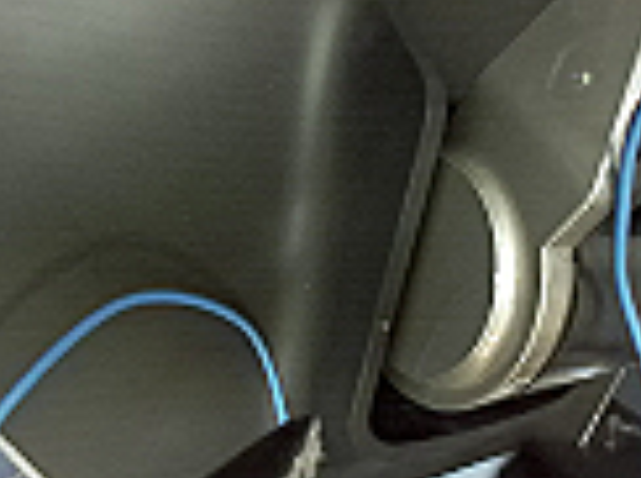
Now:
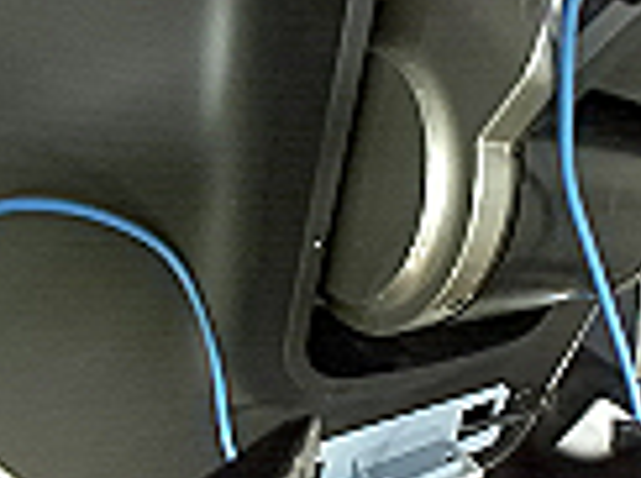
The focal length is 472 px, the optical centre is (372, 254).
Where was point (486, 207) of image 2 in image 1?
[551, 302]
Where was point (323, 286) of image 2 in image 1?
[388, 362]
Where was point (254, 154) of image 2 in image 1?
[329, 243]
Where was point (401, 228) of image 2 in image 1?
[470, 318]
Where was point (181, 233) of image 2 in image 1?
[262, 314]
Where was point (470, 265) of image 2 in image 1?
[537, 350]
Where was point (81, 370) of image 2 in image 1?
[171, 441]
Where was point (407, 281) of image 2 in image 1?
[474, 364]
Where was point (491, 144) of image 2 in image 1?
[555, 250]
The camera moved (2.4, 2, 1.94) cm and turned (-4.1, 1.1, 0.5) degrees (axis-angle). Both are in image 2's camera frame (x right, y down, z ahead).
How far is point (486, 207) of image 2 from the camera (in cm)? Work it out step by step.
Same point in image 1: (551, 302)
Lens distortion: small
With the camera's turn undone = (551, 302) rotated by (4.1, -1.1, -0.5) degrees = (540, 266)
Shift in y = 266 − 207 = 59 px
Pixels from centre = 266 − 254 = 12 px
Depth = (focal length × move down − pixels from centre × move ahead) ÷ shift = (472 × 2 − 12 × 1.94) ÷ 59 = (944 − 23.28) ÷ 59 = 920.72 ÷ 59 = 15.6 cm
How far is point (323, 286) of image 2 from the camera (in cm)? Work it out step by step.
Same point in image 1: (388, 362)
Lens distortion: small
With the camera's turn undone = (388, 362) rotated by (4.1, -1.1, -0.5) degrees = (380, 327)
Shift in x = 380 − 323 = 57 px
Pixels from centre = 380 − 372 = 8 px
Depth = (focal length × move right − pixels from centre × move ahead) ÷ shift = (472 × 2.4 − 8 × 1.94) ÷ 57 = (1132.8 − 15.52) ÷ 57 = 1117.28 ÷ 57 = 19.6 cm
